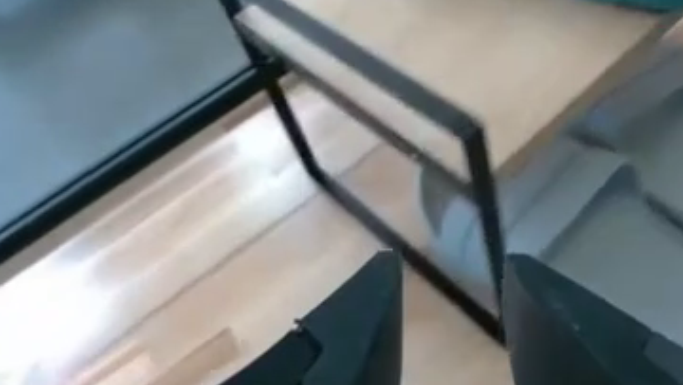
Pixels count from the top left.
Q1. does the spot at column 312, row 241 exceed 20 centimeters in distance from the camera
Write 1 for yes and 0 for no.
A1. 1

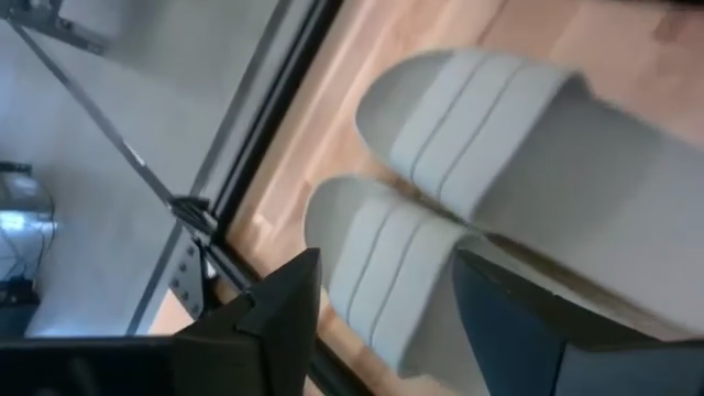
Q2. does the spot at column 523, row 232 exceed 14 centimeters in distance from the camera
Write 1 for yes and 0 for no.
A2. 1

